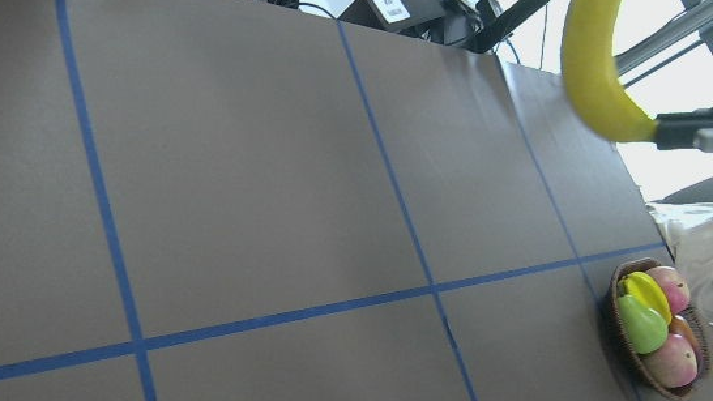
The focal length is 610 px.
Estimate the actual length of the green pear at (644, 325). 91 millimeters, roughly.
